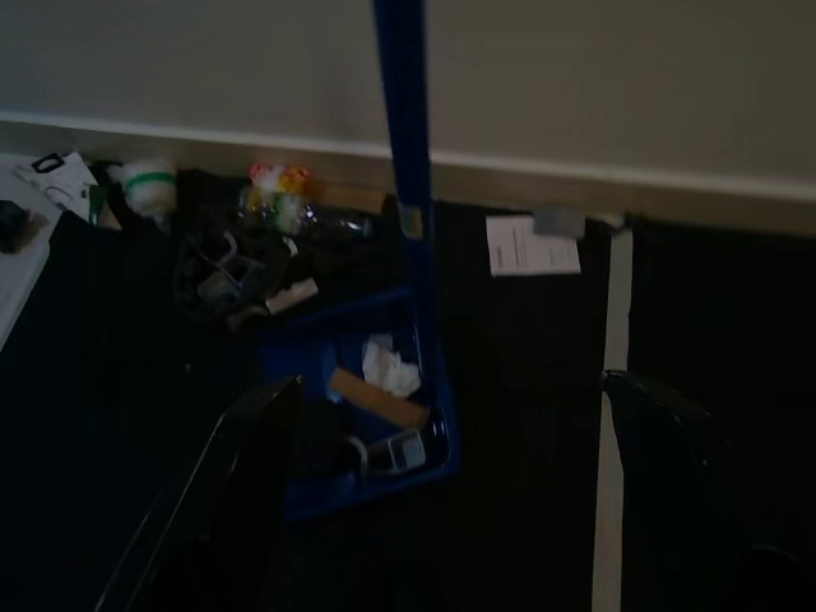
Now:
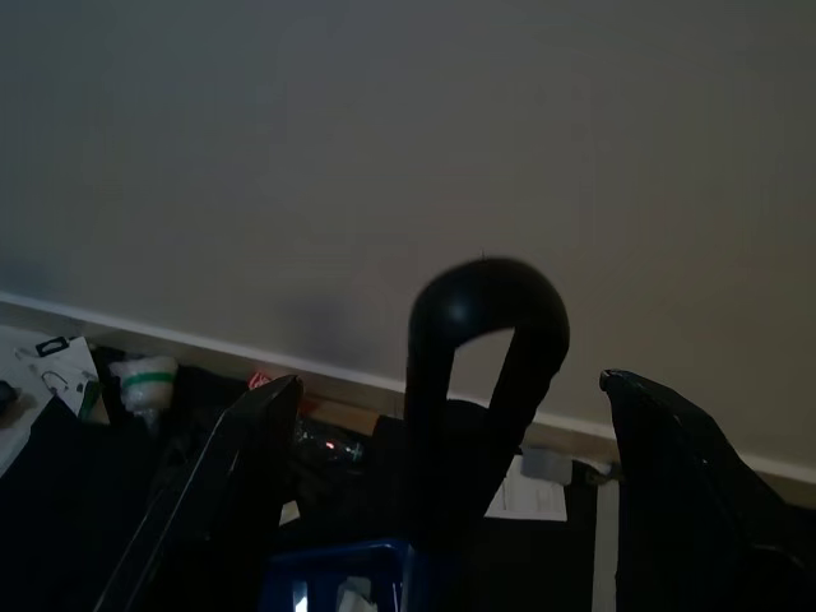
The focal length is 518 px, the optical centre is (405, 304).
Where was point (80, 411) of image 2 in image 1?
[90, 216]
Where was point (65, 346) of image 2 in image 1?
[61, 163]
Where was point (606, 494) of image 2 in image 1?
[619, 243]
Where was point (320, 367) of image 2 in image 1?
[319, 145]
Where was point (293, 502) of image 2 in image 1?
[310, 280]
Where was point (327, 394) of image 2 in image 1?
[330, 178]
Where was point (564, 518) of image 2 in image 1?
[577, 269]
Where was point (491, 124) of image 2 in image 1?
out of view
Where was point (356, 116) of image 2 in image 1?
out of view
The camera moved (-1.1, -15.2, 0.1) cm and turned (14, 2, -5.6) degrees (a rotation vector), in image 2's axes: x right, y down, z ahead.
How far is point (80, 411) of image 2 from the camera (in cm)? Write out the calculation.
In image 1: (90, 216)
Lens distortion: small
Corrected for the turn = (90, 216) rotated by (-14, -2, 5.6) degrees = (75, 311)
Shift in y = 311 - 411 = -100 px
Pixels from centre = 311 - 304 = 7 px
Depth = (focal length * move down - pixels from centre * move ahead) / shift = (518 * (-15.2) - 7 * 0.1) / (-100) = (-7873.6 - 0.7) / (-100) = -7874.3 / (-100) = 78.7 cm
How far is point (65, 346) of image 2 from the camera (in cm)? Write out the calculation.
In image 1: (61, 163)
Lens distortion: small
Corrected for the turn = (61, 163) rotated by (-14, -2, 5.6) degrees = (59, 258)
Shift in y = 258 - 346 = -88 px
Pixels from centre = 258 - 304 = -46 px
Depth = (focal length * move down - pixels from centre * move ahead) / shift = (518 * (-15.2) - (-46) * 0.1) / (-88) = (-7873.6 - (-4.6)) / (-88) = -7869 / (-88) = 89.4 cm
